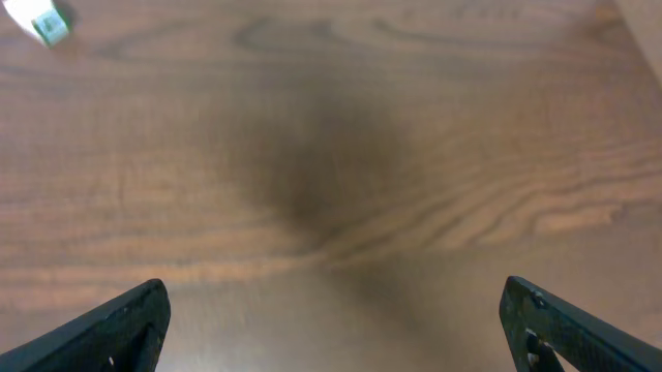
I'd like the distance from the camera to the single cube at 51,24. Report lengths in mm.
The depth of the single cube at 51,24 is 318 mm.
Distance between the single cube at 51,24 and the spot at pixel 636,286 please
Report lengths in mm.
Measured in 3D, the distance from the single cube at 51,24 to the spot at pixel 636,286 is 635 mm.
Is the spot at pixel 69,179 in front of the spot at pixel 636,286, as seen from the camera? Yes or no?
yes
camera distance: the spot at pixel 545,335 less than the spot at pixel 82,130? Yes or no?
yes
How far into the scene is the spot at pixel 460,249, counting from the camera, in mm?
Relative to the camera, the spot at pixel 460,249 sits at a depth of 323 mm.
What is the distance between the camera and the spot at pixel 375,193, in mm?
The spot at pixel 375,193 sits 328 mm from the camera.
